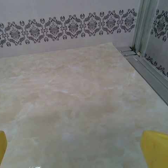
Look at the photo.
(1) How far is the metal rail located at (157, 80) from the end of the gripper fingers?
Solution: Approximately 30.1 centimeters.
